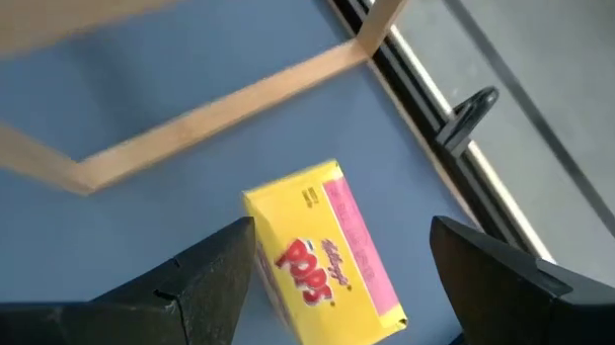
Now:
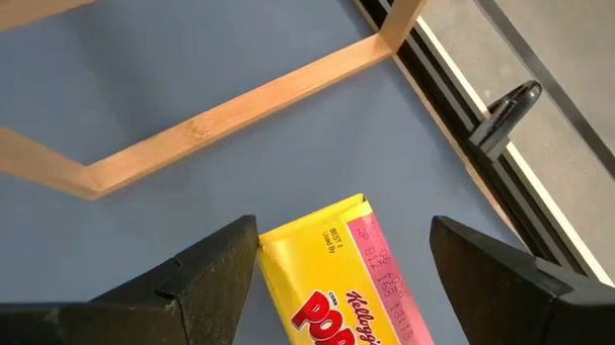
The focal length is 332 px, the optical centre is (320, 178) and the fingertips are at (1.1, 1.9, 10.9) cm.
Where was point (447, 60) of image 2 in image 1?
[417, 65]
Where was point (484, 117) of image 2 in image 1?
[449, 119]
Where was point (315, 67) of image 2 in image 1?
[296, 70]
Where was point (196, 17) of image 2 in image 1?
[185, 24]
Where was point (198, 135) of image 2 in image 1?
[186, 133]
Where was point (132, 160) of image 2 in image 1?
[123, 157]
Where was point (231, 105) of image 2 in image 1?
[218, 106]
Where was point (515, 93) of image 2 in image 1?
[476, 98]
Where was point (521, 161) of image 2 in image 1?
[481, 159]
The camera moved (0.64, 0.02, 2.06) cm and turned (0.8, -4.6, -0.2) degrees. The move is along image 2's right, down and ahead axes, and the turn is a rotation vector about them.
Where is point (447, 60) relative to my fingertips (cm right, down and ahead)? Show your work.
In image 1: (417, 65)
Lens distortion: small
Corrected for the turn = (417, 65) rotated by (-0.8, 4.6, 0.2) degrees = (447, 68)
Disparity in y = 68 − 60 = 8 px, too small to triangulate
Estimated depth ≈ 26.5 cm
Right of the camera ≈ 10.3 cm
Down from the camera ≈ -9.6 cm
Offset = (right, down, depth) − fingertips = (10.3, -9.6, 26.5) − (1.1, 1.9, 10.9) = (9.2, -11.5, 15.6) cm
Would closing now pinch that exact spot? no
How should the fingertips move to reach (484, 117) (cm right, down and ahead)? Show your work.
In image 1: (449, 119)
Lens distortion: small
Corrected for the turn = (449, 119) rotated by (-0.8, 4.6, 0.2) degrees = (481, 122)
Disparity in y = 122 − 117 = 5 px, too small to triangulate
Estimated depth ≈ 25.2 cm
Right of the camera ≈ 12.6 cm
Down from the camera ≈ -4.7 cm
Offset = (right, down, depth) − fingertips = (12.6, -4.7, 25.2) − (1.1, 1.9, 10.9) = (11.5, -6.6, 14.3) cm
Would closing now pinch that exact spot? no
